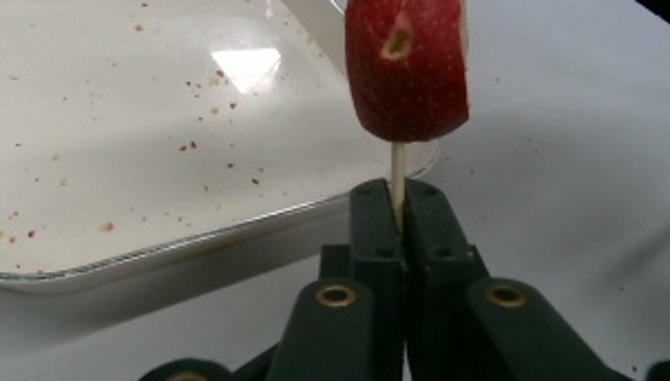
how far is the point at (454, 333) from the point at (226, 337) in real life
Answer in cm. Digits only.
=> 6.6
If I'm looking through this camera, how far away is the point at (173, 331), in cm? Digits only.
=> 11.7
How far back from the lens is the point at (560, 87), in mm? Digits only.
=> 256
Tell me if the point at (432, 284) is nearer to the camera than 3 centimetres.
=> nope
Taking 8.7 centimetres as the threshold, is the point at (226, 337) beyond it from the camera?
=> yep
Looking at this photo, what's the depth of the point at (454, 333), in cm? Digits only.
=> 7.4
